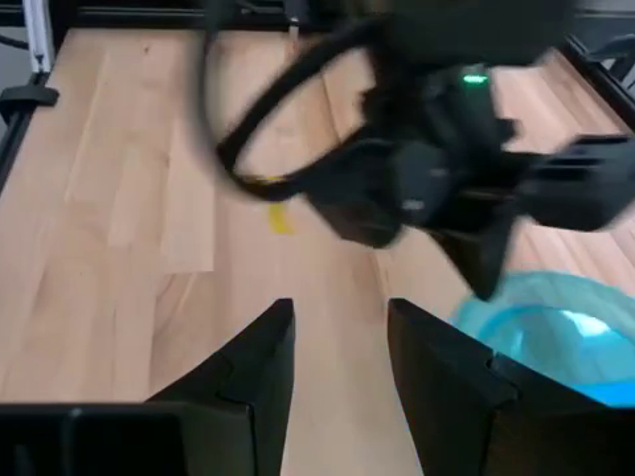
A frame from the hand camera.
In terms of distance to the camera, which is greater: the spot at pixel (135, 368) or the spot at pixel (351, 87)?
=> The spot at pixel (351, 87)
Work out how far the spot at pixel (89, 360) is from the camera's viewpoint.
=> 299 mm
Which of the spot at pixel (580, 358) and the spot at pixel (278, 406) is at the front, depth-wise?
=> The spot at pixel (278, 406)
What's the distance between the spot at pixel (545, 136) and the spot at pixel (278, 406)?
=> 557 mm
